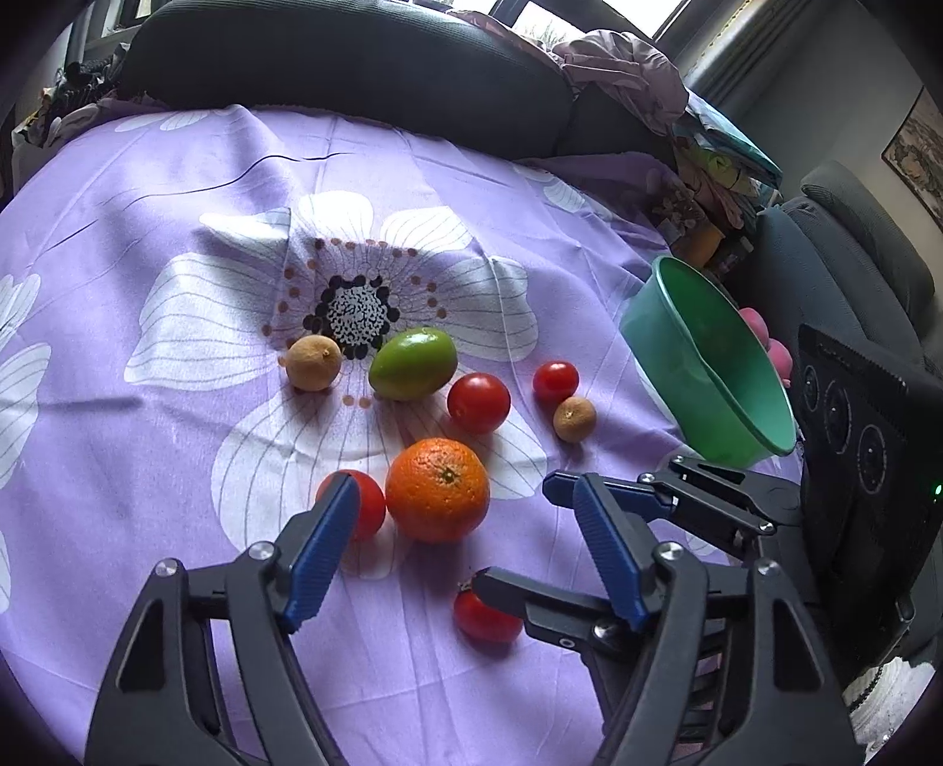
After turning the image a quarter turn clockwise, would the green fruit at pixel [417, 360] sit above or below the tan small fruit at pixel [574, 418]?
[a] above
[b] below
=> a
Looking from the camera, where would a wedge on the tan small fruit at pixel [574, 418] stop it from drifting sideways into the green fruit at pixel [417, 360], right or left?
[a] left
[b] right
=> a
